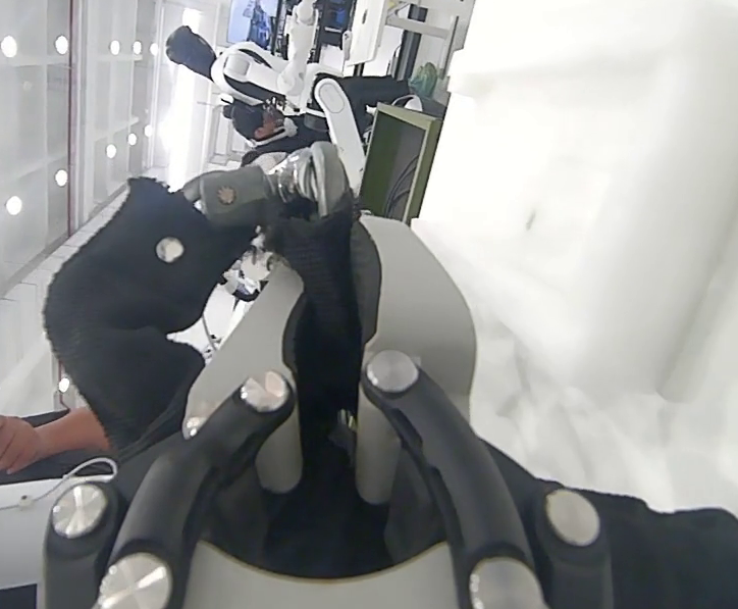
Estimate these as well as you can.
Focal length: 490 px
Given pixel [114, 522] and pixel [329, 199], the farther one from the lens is pixel [329, 199].
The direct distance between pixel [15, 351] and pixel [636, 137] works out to 654.6 cm.
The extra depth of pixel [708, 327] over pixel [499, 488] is 13.8 cm.
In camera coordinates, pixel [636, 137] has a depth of 19.4 cm.
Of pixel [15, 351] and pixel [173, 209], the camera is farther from pixel [15, 351].
